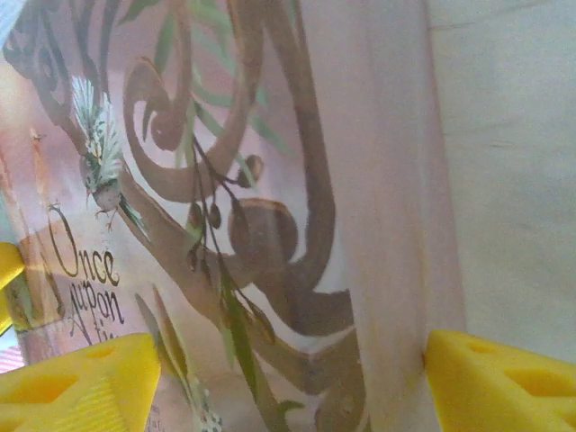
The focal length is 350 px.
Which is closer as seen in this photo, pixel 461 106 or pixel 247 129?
pixel 247 129

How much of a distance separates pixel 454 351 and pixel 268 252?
48 millimetres

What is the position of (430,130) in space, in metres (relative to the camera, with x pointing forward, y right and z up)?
(0.110, 0.046, 0.027)

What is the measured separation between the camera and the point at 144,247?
108 mm

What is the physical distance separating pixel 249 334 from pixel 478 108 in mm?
93

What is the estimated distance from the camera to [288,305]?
79 mm

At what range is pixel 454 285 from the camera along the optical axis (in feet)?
0.382

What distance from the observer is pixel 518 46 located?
0.096 meters

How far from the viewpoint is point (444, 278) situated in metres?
0.113

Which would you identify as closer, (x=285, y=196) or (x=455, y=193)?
(x=285, y=196)

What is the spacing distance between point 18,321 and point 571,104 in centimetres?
27.5

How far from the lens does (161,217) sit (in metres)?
0.100

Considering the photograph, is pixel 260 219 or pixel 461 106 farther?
pixel 461 106

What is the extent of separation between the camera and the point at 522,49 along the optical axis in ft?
0.314

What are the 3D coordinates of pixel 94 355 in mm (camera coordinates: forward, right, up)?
(80, -43, -31)

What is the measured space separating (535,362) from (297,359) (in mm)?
49

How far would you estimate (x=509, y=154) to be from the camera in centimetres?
10.3

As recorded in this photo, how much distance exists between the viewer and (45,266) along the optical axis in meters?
0.162

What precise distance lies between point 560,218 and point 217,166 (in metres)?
0.095

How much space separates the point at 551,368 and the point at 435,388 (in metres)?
0.028

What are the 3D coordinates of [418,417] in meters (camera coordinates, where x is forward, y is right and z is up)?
(0.090, 0.035, -0.051)
